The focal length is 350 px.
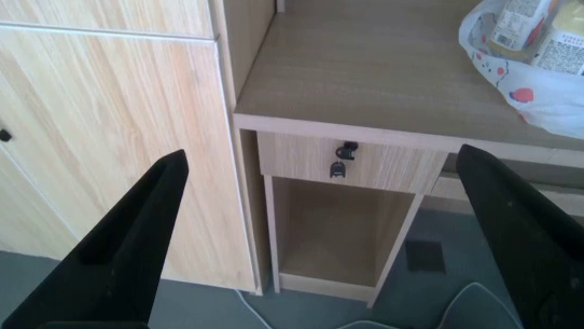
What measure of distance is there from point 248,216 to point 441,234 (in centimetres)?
69.0

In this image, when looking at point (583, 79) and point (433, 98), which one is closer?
point (583, 79)

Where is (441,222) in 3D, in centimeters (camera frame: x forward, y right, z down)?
(110.5, 46.7, 18.5)

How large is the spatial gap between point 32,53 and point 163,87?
0.169 meters

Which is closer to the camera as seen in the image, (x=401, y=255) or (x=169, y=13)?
(x=169, y=13)

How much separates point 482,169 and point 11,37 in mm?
550

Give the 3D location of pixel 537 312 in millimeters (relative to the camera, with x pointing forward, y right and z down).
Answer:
(87, 61, 37)

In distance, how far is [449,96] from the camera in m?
0.529

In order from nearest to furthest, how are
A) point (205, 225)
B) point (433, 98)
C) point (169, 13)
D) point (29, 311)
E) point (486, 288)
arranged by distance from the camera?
point (29, 311) → point (169, 13) → point (433, 98) → point (205, 225) → point (486, 288)

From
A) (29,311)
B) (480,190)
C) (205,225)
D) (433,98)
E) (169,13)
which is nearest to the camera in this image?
(29,311)

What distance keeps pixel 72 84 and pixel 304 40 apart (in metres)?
0.367

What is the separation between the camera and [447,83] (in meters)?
0.549

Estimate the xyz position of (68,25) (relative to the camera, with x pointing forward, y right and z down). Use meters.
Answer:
(0.420, -0.268, -0.166)

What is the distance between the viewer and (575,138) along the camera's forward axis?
47.4 centimetres

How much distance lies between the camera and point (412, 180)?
56.0 cm

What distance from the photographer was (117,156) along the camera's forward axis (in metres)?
0.581

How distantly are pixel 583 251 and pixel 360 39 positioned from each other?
1.958 feet

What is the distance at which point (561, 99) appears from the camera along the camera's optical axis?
0.454 meters

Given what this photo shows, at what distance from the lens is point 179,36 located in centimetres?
41.5

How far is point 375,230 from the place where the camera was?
97.5 cm

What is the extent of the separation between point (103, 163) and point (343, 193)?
67.7 cm

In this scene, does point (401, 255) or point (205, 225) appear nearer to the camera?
point (205, 225)

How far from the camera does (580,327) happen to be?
0.075 metres
